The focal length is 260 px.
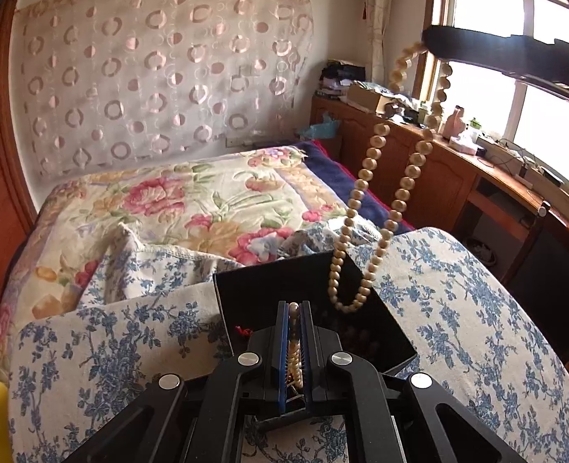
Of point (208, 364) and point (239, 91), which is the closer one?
point (208, 364)

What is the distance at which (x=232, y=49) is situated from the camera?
59.02 inches

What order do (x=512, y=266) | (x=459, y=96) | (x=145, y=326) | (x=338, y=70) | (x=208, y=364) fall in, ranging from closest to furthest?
(x=208, y=364) → (x=145, y=326) → (x=512, y=266) → (x=459, y=96) → (x=338, y=70)

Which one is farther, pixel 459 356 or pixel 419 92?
pixel 419 92

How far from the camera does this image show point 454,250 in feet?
1.161

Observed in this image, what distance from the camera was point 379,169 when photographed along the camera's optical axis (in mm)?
1581

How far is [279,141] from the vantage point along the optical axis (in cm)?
206.5

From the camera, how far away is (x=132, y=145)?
1589mm

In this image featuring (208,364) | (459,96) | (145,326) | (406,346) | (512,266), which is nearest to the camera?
(406,346)

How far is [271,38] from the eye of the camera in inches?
60.50

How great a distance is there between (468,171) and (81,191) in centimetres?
185.6

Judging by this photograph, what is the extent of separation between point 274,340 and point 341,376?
0.030 m

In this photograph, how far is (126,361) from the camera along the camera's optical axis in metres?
0.182

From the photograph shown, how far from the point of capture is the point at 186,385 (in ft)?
0.216

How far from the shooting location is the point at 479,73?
112.1cm

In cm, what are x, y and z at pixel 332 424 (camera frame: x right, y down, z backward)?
(3.8, 15.6, -16.1)

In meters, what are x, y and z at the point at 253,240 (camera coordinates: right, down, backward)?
(-0.092, 0.025, -0.746)

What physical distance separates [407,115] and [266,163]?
1104 mm

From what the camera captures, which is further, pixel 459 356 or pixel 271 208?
pixel 271 208

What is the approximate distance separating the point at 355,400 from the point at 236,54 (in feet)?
6.702

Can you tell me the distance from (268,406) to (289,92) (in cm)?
217.4

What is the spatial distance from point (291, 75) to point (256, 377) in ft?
7.089

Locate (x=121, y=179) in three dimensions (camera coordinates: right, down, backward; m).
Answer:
(-0.781, -0.259, -1.028)
